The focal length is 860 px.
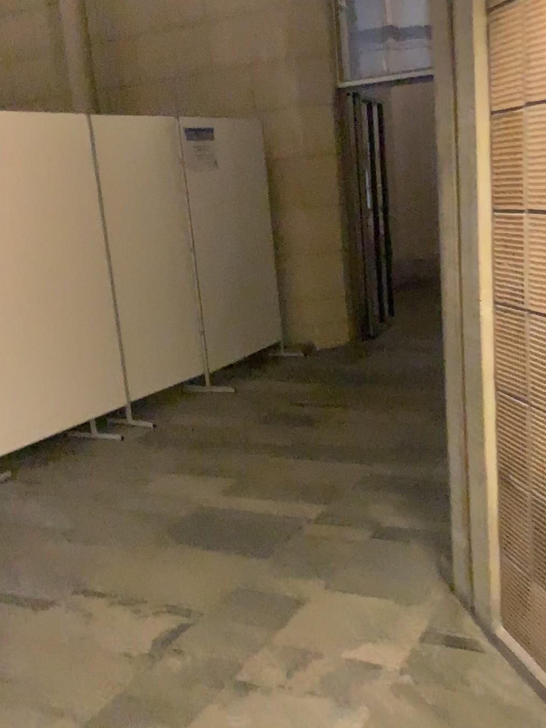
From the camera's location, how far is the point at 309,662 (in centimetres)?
265

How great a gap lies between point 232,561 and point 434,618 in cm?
92

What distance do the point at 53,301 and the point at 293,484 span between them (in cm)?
185

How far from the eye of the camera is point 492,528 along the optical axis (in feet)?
8.56

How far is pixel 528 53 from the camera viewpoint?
207 cm

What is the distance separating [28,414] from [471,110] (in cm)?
324

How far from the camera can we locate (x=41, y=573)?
3485 millimetres

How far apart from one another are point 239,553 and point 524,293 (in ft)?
5.77

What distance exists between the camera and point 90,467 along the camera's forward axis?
478 centimetres

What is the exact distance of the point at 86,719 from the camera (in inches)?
97.1

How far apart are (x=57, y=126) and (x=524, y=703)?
13.3ft

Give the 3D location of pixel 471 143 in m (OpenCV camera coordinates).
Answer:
(0.56, -0.62, 2.44)

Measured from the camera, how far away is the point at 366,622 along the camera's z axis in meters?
2.86

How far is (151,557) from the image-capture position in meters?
3.54

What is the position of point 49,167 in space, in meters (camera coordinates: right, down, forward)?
(-1.28, -1.12, 5.02)

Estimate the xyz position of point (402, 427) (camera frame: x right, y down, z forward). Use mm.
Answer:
(748, 366, 4956)

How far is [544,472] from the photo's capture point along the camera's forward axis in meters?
2.24
